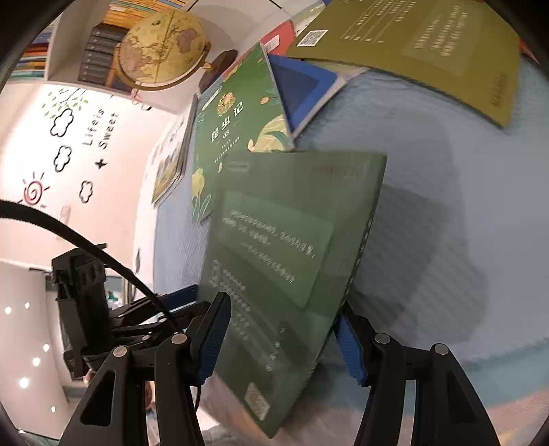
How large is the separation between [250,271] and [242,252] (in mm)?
17

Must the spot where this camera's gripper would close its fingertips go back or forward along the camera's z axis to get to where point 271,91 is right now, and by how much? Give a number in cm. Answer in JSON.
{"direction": "forward", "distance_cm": 3.5}

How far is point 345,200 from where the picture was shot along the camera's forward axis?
9.0cm

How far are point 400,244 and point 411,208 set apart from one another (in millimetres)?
21

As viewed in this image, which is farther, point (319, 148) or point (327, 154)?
point (319, 148)

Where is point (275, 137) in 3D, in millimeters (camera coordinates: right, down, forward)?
(0, -85, 155)

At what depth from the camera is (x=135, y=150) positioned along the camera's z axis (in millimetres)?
1326

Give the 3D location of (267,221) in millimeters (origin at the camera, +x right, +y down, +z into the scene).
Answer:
(-5, -13, 132)

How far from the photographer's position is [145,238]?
50.2 centimetres

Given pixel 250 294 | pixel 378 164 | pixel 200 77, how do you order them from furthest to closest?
pixel 200 77, pixel 250 294, pixel 378 164

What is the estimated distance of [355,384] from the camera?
0.334ft

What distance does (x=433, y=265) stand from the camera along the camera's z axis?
0.084 m

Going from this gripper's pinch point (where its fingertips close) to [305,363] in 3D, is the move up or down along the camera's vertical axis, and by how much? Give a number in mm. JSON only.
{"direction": "down", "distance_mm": 29}

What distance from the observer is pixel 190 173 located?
0.969ft

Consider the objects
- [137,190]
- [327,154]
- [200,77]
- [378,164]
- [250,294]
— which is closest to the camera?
[378,164]

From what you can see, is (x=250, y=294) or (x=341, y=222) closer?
(x=341, y=222)

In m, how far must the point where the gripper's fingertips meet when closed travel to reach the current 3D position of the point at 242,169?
0.104

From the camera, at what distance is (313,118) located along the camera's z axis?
0.479 feet

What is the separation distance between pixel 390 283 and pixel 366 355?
1.90 inches

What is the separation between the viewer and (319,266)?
0.327 feet

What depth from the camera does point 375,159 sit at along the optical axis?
0.079 metres

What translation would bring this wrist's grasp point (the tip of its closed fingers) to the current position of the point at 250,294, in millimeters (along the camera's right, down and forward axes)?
(-18, -2, 10)

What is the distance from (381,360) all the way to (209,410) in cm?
27.1

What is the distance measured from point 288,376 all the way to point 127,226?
1.594 metres

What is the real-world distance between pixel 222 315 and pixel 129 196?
1644mm

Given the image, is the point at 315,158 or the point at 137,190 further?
the point at 137,190

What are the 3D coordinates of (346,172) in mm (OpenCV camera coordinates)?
(33, -33, 90)
